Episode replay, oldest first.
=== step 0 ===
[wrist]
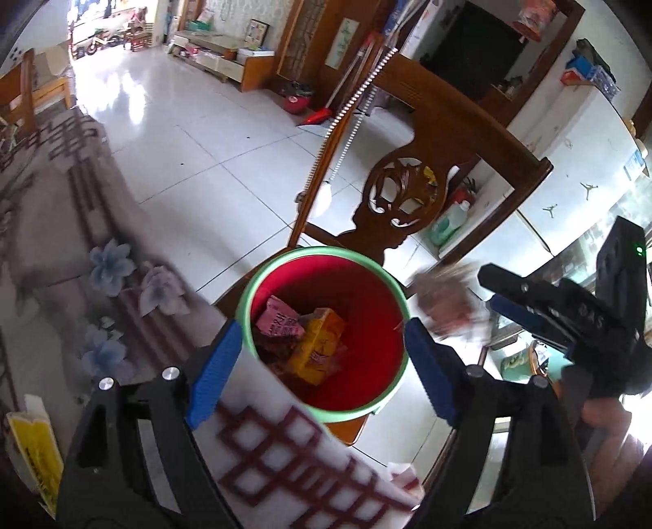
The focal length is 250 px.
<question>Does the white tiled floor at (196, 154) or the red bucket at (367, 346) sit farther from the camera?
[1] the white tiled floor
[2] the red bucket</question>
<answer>1</answer>
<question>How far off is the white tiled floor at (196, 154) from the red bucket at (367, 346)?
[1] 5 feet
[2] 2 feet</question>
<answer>1</answer>
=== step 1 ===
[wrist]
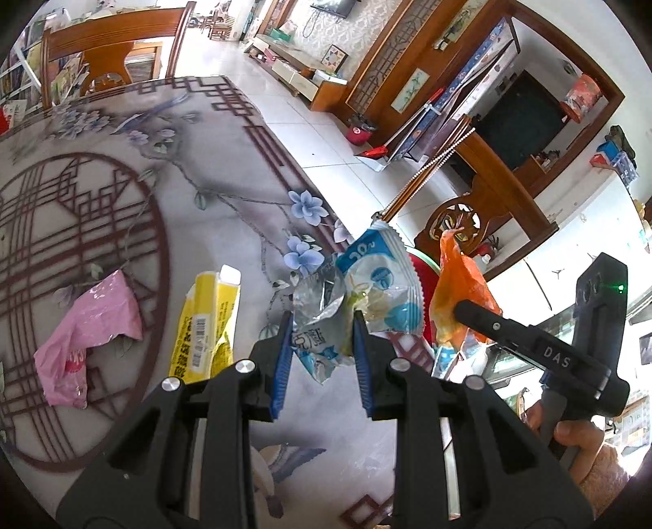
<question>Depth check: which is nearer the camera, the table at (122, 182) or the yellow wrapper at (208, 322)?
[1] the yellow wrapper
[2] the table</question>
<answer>1</answer>
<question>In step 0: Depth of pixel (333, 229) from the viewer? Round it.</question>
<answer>4 feet</answer>
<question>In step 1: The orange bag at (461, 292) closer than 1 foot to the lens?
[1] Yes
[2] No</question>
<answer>1</answer>
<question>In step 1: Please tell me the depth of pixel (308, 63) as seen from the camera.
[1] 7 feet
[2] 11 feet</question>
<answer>1</answer>
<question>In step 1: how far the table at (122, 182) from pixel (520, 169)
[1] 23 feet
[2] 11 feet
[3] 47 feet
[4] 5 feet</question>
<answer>2</answer>
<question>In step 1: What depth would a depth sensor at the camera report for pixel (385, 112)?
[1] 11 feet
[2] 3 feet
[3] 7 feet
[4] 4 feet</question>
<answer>3</answer>
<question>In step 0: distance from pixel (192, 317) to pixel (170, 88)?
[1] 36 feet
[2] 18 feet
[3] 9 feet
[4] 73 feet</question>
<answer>3</answer>
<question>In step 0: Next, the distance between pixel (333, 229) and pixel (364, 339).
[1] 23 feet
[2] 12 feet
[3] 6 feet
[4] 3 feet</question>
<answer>4</answer>
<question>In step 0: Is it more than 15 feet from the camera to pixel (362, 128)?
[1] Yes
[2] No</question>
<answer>2</answer>
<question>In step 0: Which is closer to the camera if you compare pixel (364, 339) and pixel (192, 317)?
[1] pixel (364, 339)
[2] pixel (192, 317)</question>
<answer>2</answer>
